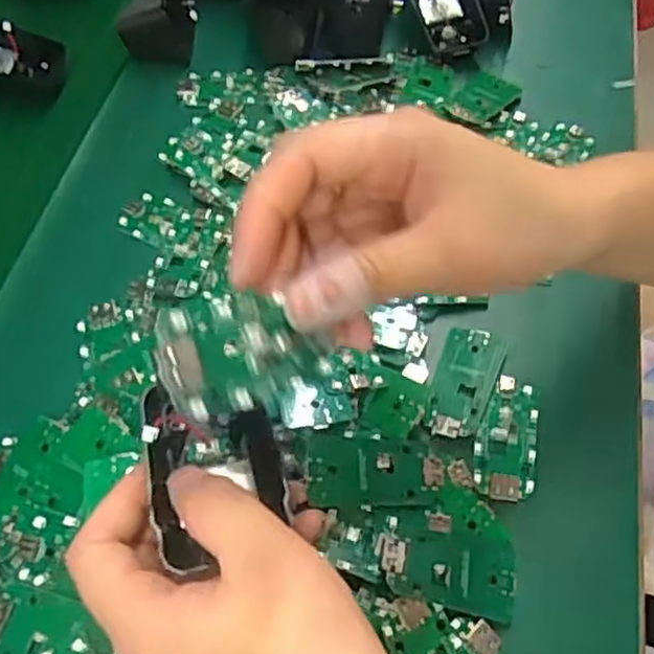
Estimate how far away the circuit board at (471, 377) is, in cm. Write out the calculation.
Opposite edges: (484, 330), (444, 437)
True span ≈ 5.8 cm
Span in the image = √((484 − 444)² + (437 − 330)²) = 114 px
Focal length ≈ 730 px
Depth = focal length × true span / span in the image = 730 × 5.8 / 114 = 37.1 cm
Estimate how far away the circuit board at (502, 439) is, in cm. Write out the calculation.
Opposite edges: (508, 375), (502, 502)
True span ≈ 6.3 cm
Span in the image = √((508 − 502)² + (502 − 375)²) = 127 px
Depth = focal length × true span / span in the image = 730 × 6.3 / 127 = 36.2 cm
